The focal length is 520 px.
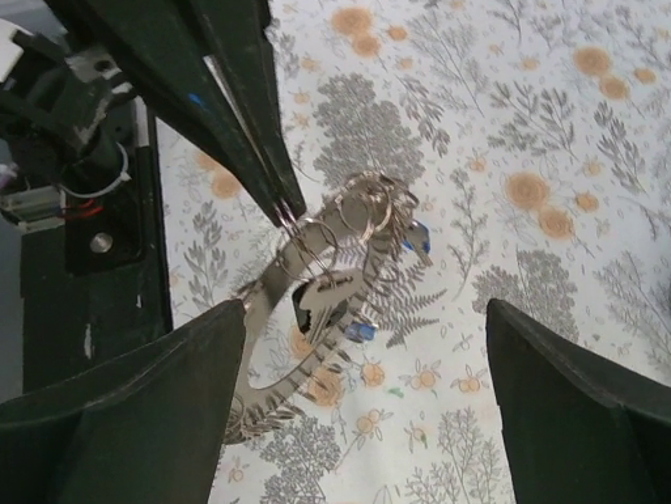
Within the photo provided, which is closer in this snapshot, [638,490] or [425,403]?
[638,490]

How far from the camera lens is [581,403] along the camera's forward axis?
0.264 ft

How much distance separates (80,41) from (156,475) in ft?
0.53

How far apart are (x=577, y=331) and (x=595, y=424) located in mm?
374

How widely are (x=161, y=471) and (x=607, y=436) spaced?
7.5 centimetres

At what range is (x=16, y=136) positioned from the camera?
1.281 feet

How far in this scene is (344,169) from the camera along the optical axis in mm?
496

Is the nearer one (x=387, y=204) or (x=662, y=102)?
(x=387, y=204)

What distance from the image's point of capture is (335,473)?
387 mm

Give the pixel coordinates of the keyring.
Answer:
(328, 279)

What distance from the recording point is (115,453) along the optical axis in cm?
7.7

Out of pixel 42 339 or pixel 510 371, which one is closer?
pixel 510 371

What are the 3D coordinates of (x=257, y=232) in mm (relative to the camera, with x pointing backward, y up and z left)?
(-476, 18, 71)

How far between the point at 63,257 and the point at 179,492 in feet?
1.45

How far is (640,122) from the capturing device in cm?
48.8

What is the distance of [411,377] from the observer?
0.41 m

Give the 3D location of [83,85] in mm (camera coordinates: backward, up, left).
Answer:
(-404, 128, 194)

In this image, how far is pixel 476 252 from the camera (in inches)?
17.65
